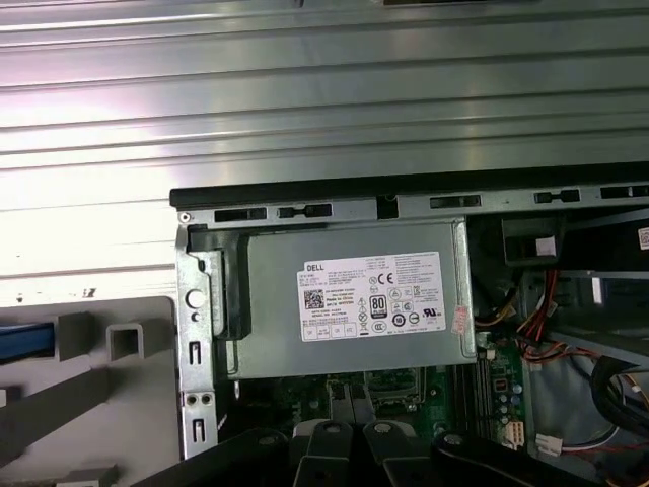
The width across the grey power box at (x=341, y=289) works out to 0.091 m.
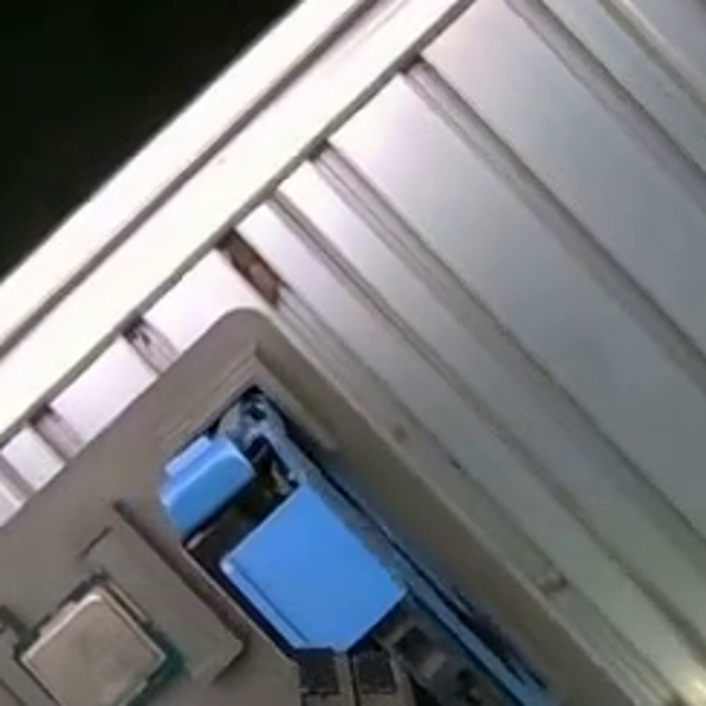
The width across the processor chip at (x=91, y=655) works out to 0.035 m.
